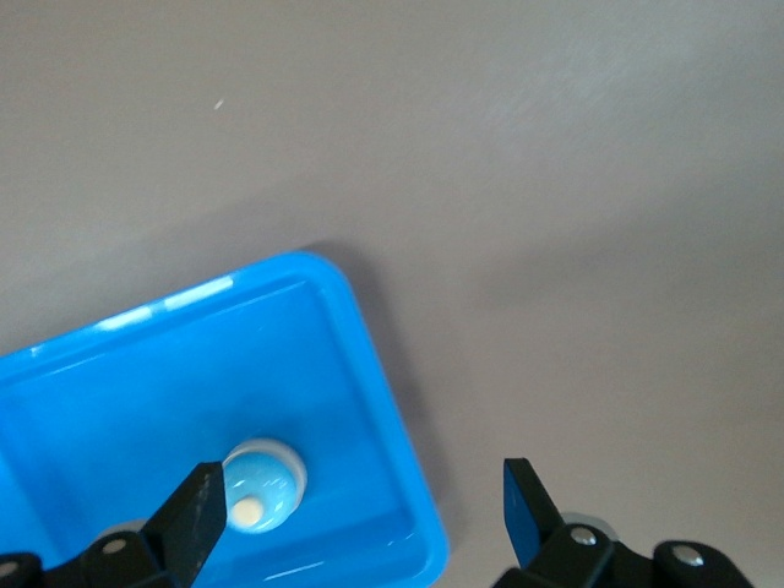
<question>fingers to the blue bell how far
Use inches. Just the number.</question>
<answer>7.6</answer>
